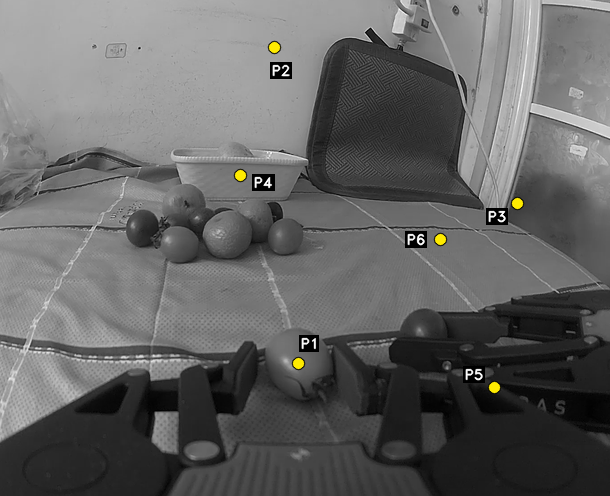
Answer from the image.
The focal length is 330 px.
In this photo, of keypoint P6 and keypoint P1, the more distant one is keypoint P6.
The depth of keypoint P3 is 61.3 cm.
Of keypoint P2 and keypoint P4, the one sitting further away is keypoint P2.
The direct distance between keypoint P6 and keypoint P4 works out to 24.4 cm.
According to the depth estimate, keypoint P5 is 7.7 cm from the camera.
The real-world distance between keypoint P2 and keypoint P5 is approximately 56.2 cm.
